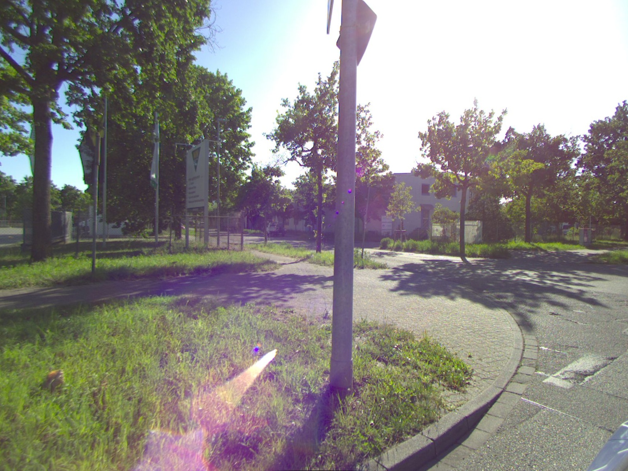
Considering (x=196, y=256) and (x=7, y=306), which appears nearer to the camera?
(x=7, y=306)

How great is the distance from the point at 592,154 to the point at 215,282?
47.5 metres

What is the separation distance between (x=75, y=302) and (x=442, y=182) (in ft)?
72.8

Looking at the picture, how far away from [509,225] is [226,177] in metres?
22.9

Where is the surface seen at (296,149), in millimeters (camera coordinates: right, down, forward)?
(-730, -3602, 16893)

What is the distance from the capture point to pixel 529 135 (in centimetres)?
2665

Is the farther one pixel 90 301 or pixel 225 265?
pixel 225 265

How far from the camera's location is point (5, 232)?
1132 cm

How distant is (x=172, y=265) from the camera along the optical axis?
9692mm

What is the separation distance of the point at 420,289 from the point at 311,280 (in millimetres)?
2717

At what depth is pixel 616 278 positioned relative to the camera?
11457 millimetres

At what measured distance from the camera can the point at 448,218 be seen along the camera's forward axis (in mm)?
27560

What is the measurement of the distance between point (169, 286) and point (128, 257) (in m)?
4.64

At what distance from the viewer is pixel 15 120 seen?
13358 millimetres

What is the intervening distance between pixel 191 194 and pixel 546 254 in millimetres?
18026

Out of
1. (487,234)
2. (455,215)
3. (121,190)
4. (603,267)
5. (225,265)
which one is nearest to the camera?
(225,265)

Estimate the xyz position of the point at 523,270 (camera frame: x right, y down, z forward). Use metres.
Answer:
(7.21, 1.15, 13.26)

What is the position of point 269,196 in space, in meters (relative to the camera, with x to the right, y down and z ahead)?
(-2.60, -2.24, 22.90)

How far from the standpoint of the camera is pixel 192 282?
8531mm

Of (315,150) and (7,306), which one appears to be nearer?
(7,306)

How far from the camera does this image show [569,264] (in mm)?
15432

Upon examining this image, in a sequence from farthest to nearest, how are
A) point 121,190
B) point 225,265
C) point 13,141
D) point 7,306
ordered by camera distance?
1. point 121,190
2. point 13,141
3. point 225,265
4. point 7,306

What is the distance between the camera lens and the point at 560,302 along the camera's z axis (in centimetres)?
790
